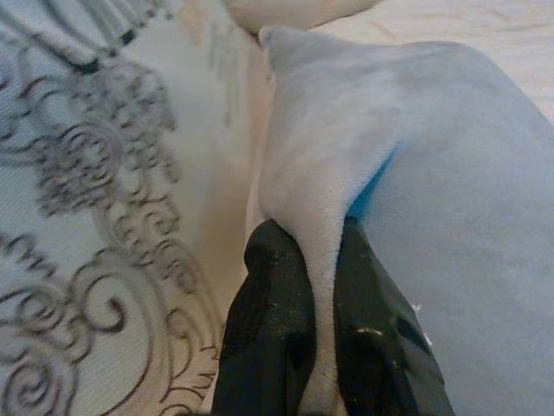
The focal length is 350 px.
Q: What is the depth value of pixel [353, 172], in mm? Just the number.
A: 91
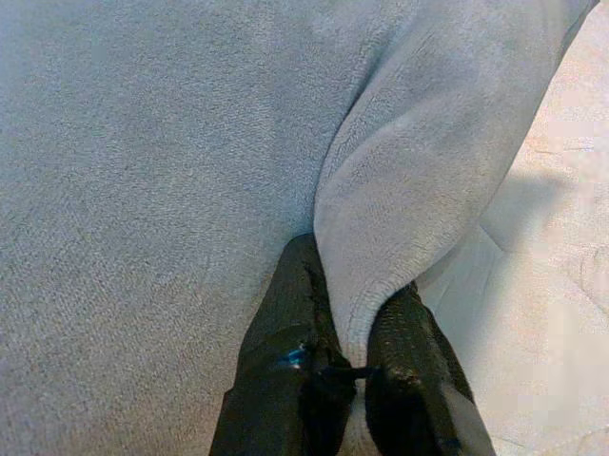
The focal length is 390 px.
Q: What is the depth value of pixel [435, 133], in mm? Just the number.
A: 91
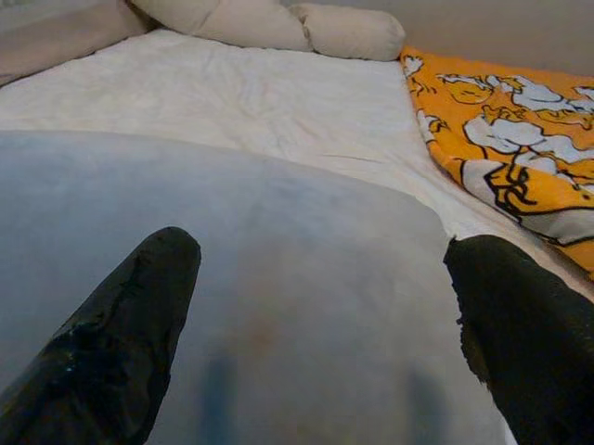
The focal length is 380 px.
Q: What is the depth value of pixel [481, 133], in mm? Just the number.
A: 658
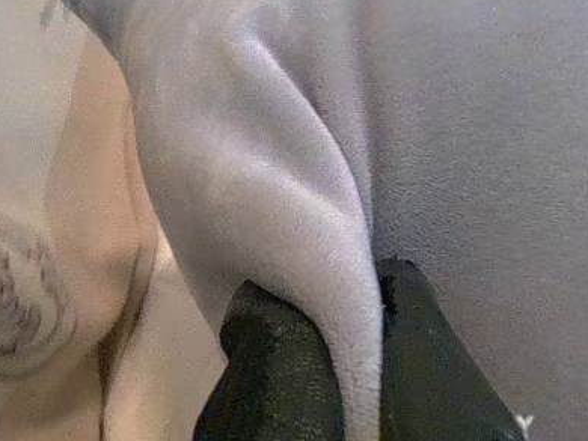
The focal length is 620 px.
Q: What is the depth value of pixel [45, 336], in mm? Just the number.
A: 240
